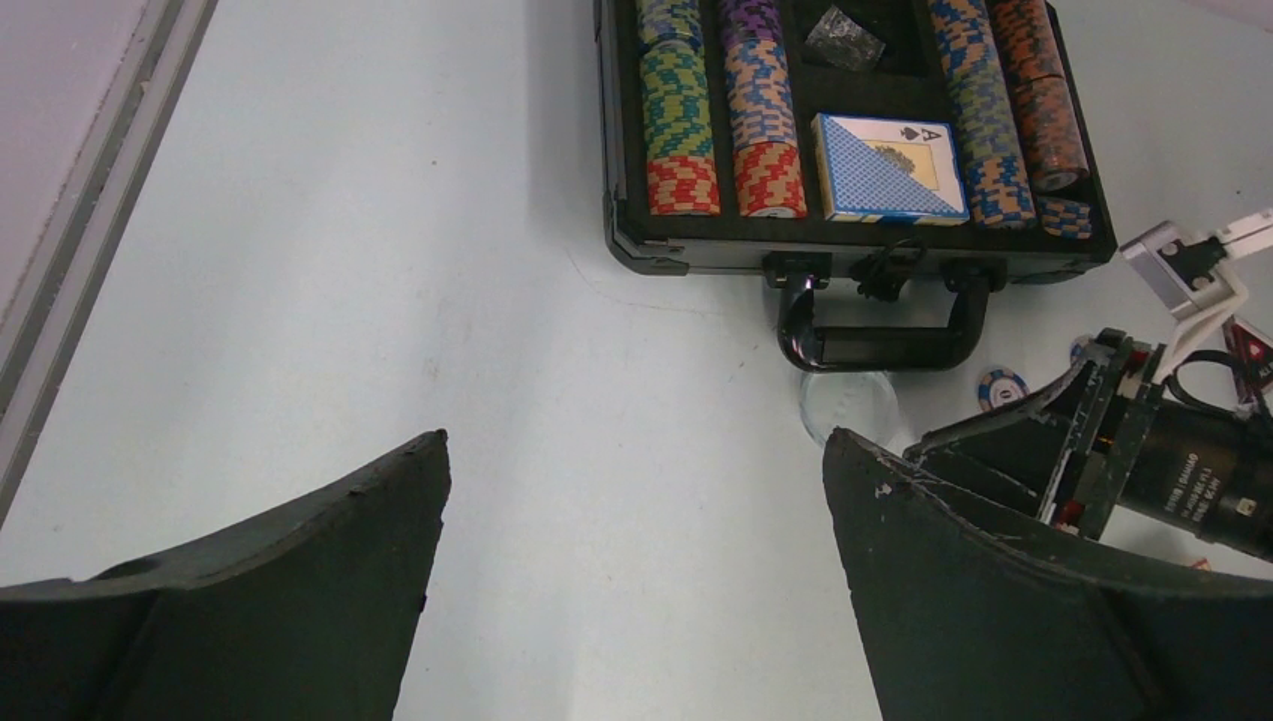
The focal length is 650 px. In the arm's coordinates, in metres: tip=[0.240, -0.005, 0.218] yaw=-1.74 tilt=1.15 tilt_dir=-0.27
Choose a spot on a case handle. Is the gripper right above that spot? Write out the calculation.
Case handle: at (820, 349)
Where the gripper would land: (559, 498)
Gap right in the picture ≈ 0.149 m
Gap up in the picture ≈ 0.085 m
Picture right, in the arm's axes = (cos(yaw), sin(yaw)) = (cos(-1.74), sin(-1.74)) = (-0.168, -0.986)
Picture up, in the arm's axes = (-sin(yaw), cos(yaw)) = (0.986, -0.168)
Move = gap right × picture right + gap up × picture up = 0.149 × (-0.168, -0.986) + 0.085 × (0.986, -0.168) = (0.059, -0.161) m
Target = tip + move = (0.240, -0.005) + (0.059, -0.161) = (0.299, -0.166) m
Length of the move = √(0.059² + (-0.161)²) = 0.171 m
Lined up (within 0.02 m)? 0.171 ≥ 0.02, so no
